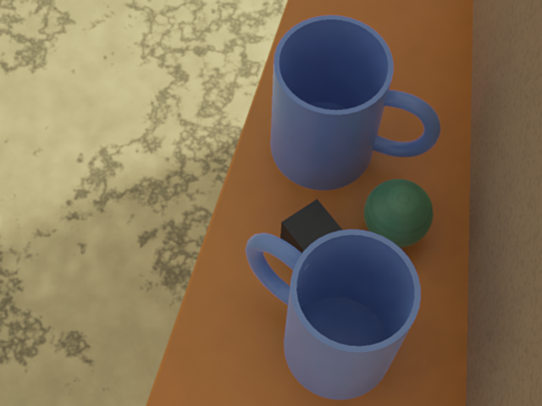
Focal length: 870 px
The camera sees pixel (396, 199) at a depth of 52.2cm.
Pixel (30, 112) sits 157.2cm from the camera.
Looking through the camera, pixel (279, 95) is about 50.3cm away.
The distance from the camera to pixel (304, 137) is 51.6cm.
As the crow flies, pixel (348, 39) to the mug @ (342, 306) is 16.3cm.
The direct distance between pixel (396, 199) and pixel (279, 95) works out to 9.5cm.
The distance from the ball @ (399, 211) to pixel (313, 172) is 6.3cm.
